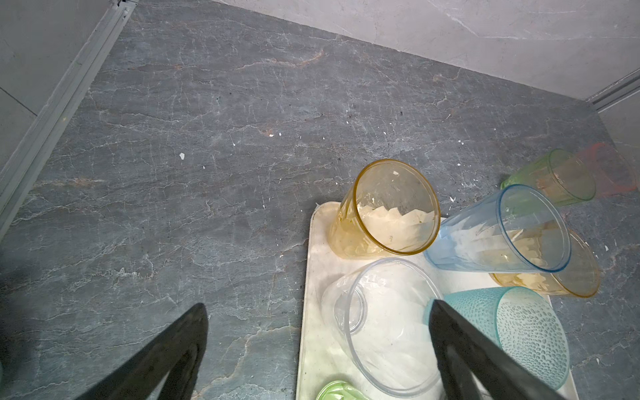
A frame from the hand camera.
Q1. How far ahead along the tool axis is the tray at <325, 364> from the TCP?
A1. 9 centimetres

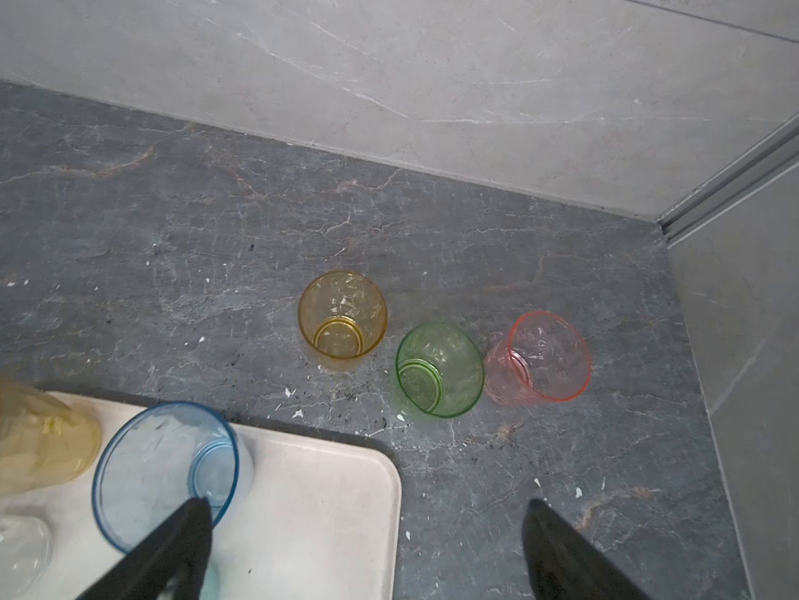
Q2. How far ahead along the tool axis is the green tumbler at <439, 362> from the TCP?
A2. 27 centimetres

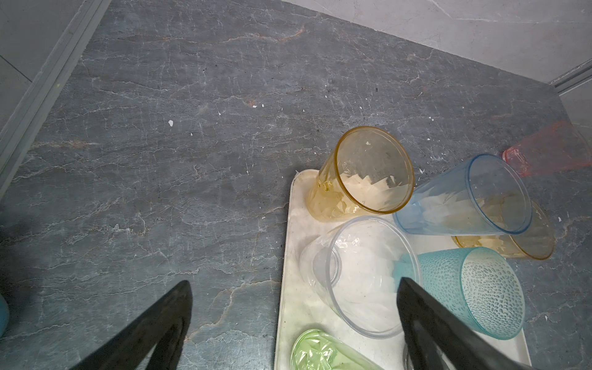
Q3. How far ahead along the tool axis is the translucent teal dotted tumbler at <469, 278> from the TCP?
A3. 8 centimetres

